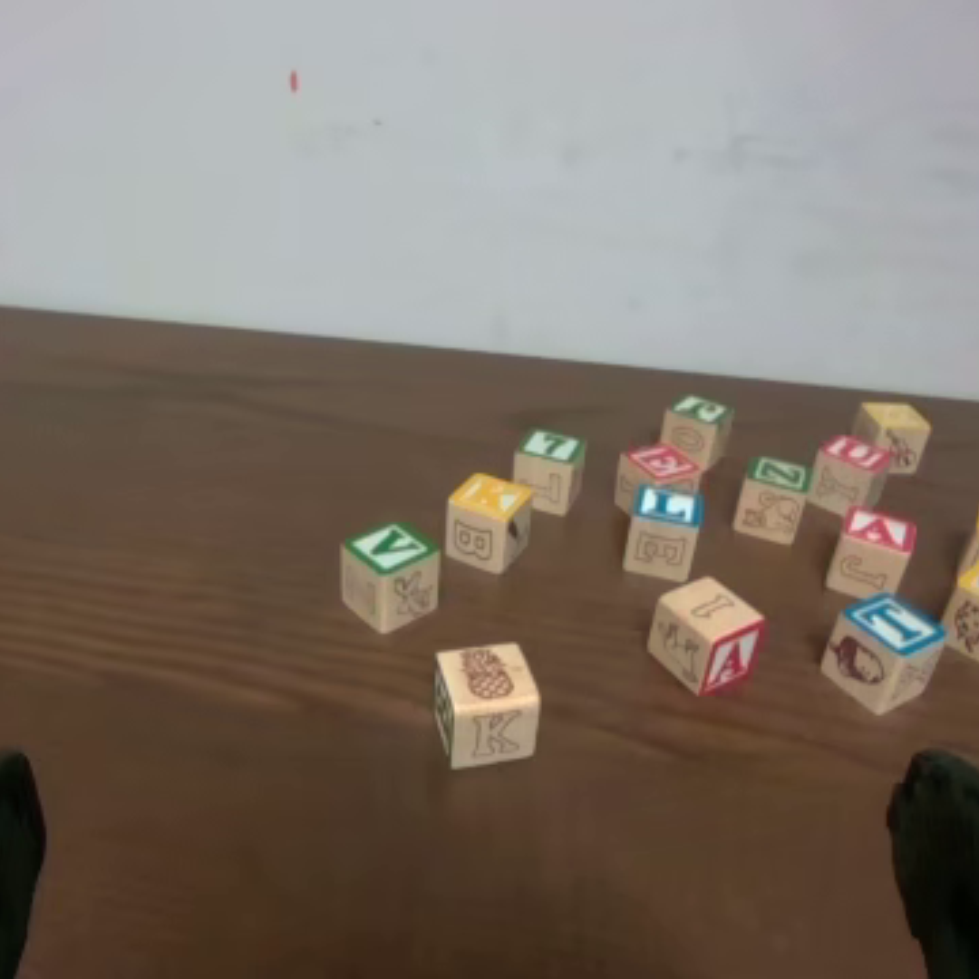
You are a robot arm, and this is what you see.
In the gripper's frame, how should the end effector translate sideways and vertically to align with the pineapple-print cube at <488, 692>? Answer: 10 mm to the right; 118 mm down
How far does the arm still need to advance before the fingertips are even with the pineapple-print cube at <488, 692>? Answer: 165 mm
